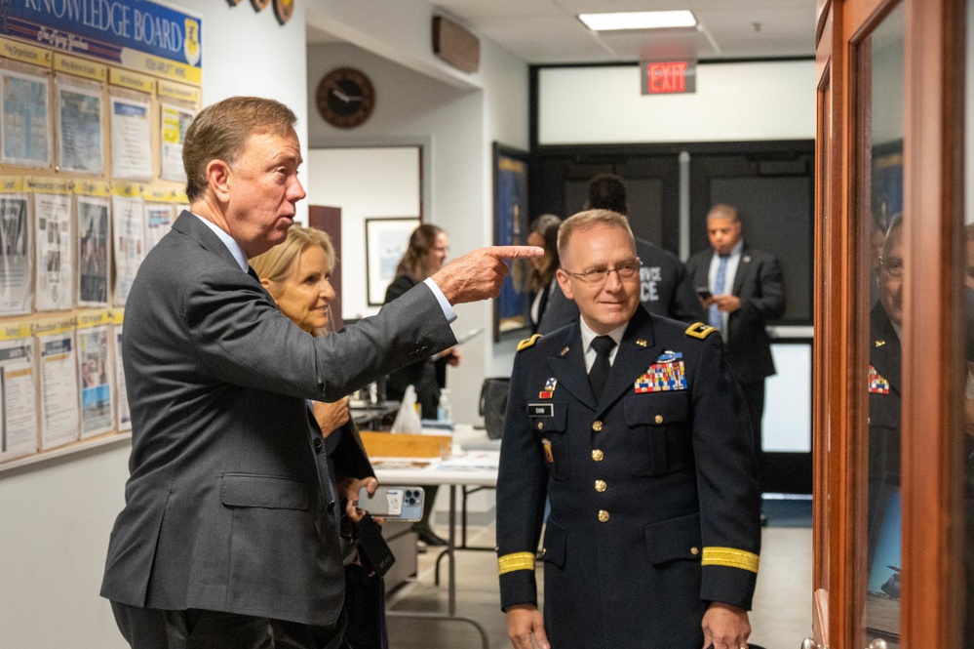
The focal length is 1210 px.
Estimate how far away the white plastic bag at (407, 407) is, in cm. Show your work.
Opposite edges: (409, 385), (408, 434)
True size: about 20.1 cm
Size in pixels = sqrt((409 - 408)^2 + (434 - 385)^2) = 49 px
Distance from the camera = focal length * true size / size in pixels = 1210 * 20.1 / 49 = 496.3 cm
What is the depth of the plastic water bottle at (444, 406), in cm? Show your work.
Opposite edges: (442, 388), (445, 422)
True size: about 15.8 cm
Size in pixels = sqrt((445 - 442)^2 + (422 - 388)^2) = 34 px
Distance from the camera = focal length * true size / size in pixels = 1210 * 15.8 / 34 = 562.3 cm
